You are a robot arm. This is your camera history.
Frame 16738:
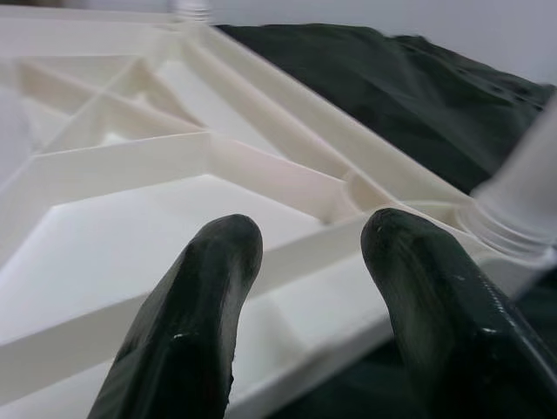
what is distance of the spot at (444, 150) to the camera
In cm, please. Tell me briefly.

Approximately 31.7 centimetres.

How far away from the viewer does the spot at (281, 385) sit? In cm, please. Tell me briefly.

Around 12.3 centimetres.

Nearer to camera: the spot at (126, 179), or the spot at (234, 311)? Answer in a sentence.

It looks like the spot at (234, 311) is nearer.

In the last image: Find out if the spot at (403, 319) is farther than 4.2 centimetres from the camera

Yes

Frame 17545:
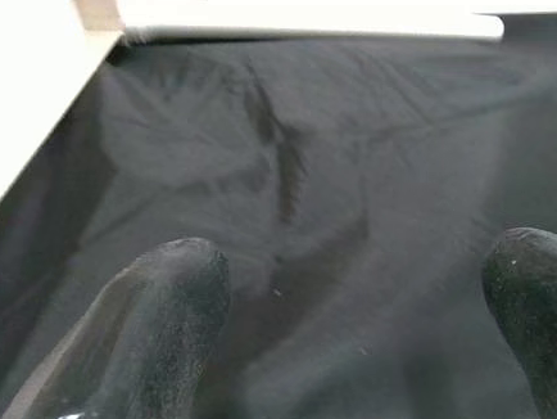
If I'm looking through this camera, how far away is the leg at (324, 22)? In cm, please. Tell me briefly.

48.9 centimetres or so.

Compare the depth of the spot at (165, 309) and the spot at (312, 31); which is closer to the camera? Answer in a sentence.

It's the spot at (165, 309).

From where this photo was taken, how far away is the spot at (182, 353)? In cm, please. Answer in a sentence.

It's about 7.8 centimetres away.

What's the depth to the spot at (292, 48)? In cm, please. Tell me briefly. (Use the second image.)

Looks like 46.9 centimetres.

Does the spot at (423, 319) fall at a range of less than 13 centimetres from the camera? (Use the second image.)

No

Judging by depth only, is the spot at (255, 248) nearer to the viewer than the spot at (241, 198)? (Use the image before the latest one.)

Yes

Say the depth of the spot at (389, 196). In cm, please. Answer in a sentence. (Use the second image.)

It's roughly 25.7 centimetres from the lens.

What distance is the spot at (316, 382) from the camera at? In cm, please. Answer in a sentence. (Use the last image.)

It's about 15.7 centimetres away.

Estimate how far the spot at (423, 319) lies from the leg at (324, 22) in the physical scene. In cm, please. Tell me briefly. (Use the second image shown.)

approx 37.4 centimetres

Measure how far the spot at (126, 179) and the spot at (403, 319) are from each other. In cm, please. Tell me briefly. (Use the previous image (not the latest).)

Roughly 19.4 centimetres.

